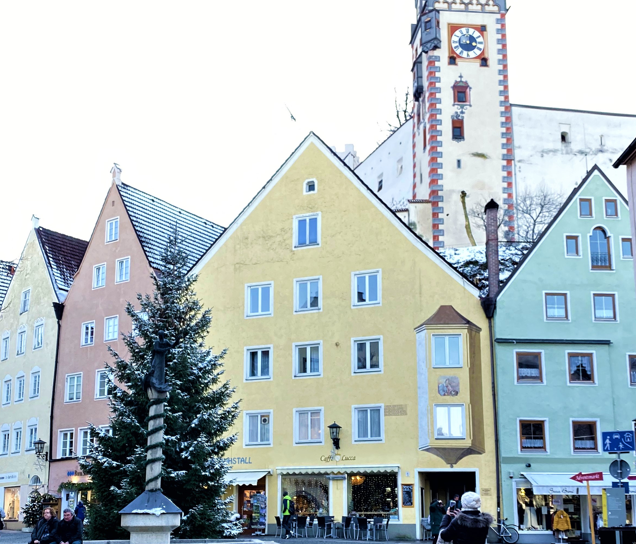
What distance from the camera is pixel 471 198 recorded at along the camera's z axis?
57.6 metres

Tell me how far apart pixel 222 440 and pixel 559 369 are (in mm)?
15036

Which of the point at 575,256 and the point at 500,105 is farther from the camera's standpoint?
the point at 500,105

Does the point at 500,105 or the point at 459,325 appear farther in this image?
the point at 500,105

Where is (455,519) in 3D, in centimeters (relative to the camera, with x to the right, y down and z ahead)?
(148, 267, 1044)

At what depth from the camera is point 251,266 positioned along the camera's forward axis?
41136 mm

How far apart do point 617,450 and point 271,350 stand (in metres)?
20.1

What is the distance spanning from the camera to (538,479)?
3558 centimetres

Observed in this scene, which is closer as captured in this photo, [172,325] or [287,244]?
[172,325]

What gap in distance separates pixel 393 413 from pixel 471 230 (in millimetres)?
22675

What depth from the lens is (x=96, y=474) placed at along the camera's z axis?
26.6 m

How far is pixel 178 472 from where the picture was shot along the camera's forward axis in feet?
84.8

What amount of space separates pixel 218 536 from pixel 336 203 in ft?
58.3

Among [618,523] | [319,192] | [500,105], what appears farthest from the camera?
[500,105]

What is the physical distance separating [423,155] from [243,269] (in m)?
22.3

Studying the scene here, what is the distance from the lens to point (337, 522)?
119 feet

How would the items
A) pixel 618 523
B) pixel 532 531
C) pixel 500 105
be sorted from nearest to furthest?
1. pixel 618 523
2. pixel 532 531
3. pixel 500 105

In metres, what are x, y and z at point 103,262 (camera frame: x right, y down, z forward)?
(-10.47, -0.48, 47.55)

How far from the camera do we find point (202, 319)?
29.3 meters

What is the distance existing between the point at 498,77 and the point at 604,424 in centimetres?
2833

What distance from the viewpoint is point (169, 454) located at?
26.4 metres

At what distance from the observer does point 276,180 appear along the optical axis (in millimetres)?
41643

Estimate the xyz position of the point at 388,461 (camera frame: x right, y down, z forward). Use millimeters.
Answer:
(2673, 7154, 36529)
